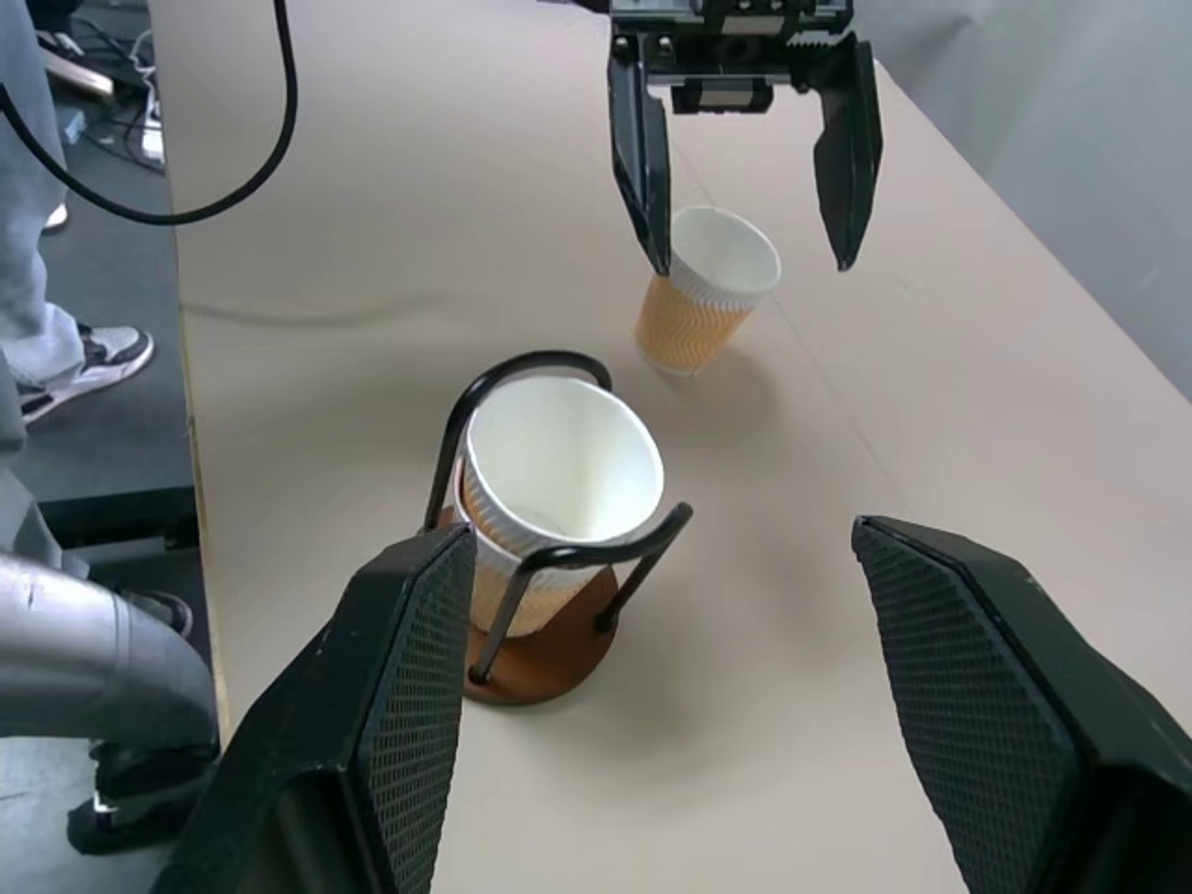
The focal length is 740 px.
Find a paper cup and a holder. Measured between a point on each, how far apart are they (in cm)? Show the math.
Paper cup: at (565, 466), depth: about 29.0 cm
Holder: at (531, 669), depth: about 32.0 cm
Difference across the image: about 9.0 cm
Depth difference = 32.0 - 29.0 = 3.0 cm
Straight-line distance = sqrt(difference across the image^2 + depth difference^2) = sqrt(9.0^2 + 3.0^2) = 9.5 cm
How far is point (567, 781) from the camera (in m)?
0.303
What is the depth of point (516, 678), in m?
0.316
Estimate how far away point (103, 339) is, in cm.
116.6
